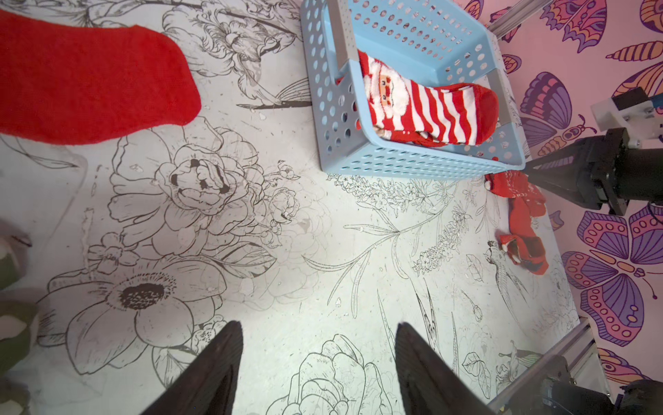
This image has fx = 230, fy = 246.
fingertip-to-basket at (422, 36) distance (mm): 389
forward distance from the jaw tips along the tool axis to the Santa-faced snowflake sock at (431, 117) (mm): 264
the Santa-faced snowflake sock at (431, 117) horizontal offset from tool tip (mm): right: 150
